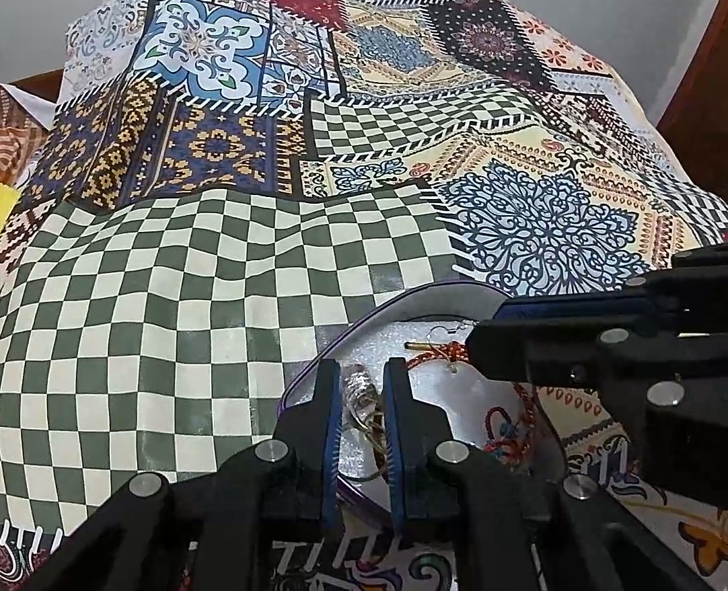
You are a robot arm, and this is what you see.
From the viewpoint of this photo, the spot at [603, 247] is 8 inches away.
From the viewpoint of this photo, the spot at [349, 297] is 7 inches away.
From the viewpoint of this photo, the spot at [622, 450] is 6 inches away.
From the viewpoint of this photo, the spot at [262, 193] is 9 inches away.
